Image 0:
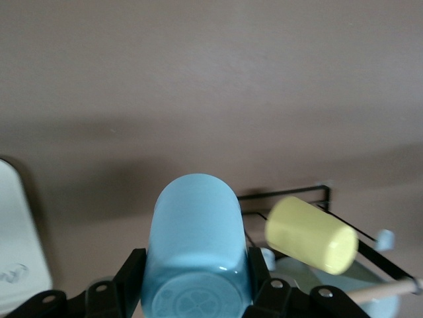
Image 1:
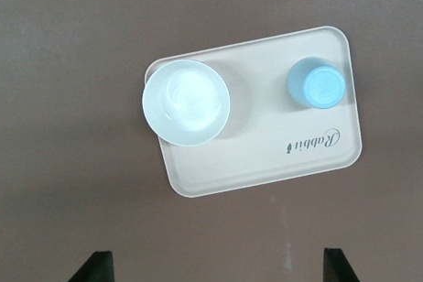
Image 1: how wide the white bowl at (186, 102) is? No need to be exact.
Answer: 0.12 metres.
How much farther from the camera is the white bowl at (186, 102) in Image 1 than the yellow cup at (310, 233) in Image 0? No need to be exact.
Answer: 0.24 metres.
